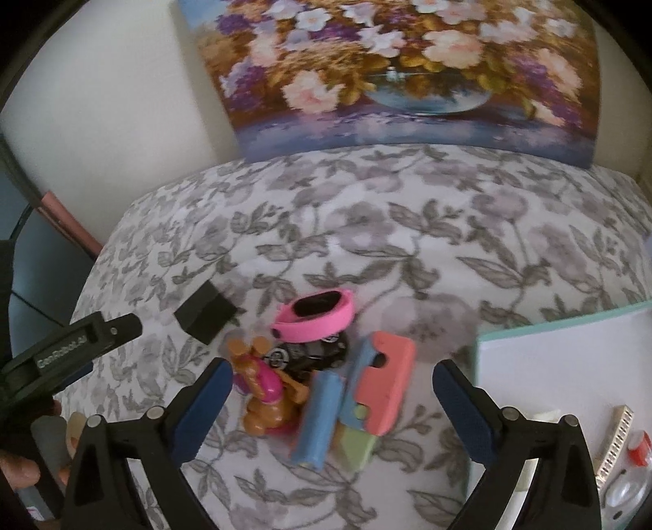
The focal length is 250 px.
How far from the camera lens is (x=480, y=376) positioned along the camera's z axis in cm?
14.8

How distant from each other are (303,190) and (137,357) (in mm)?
312

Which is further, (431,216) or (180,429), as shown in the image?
(431,216)

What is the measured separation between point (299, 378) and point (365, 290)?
3.52 inches

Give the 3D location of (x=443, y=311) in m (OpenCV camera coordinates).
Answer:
(0.089, 0.019, 0.182)

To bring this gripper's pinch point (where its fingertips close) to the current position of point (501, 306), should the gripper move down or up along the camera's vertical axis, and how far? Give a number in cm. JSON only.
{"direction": "up", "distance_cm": 2.1}

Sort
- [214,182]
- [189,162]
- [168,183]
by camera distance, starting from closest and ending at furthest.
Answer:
[214,182] → [189,162] → [168,183]

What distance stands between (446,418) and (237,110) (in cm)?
46.6

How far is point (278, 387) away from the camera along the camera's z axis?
0.144m

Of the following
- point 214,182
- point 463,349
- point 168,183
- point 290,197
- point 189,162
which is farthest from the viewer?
point 168,183

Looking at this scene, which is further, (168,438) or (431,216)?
(431,216)

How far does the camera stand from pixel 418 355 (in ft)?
0.565

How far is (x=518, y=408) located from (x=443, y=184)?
0.233 meters

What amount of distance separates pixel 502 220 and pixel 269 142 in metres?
0.351

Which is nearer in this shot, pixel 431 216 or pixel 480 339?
pixel 480 339

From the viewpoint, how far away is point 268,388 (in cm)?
14.0

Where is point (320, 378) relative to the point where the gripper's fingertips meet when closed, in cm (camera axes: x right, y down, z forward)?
(-0.8, 2.0, 2.1)

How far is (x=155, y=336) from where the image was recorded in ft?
0.835

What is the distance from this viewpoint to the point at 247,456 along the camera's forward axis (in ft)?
0.540

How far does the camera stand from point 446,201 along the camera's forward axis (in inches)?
9.12

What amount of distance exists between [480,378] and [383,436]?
0.263 ft

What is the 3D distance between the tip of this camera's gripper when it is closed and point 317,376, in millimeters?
32

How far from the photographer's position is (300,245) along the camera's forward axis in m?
0.250

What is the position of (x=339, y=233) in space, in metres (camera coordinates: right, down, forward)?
(0.009, -0.054, 0.246)

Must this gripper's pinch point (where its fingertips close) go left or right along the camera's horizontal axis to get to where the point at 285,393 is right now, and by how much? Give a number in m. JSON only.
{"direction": "left", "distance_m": 0.030}

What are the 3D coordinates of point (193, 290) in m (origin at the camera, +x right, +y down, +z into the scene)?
(-0.164, 0.004, 0.270)

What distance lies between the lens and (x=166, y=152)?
0.452 m
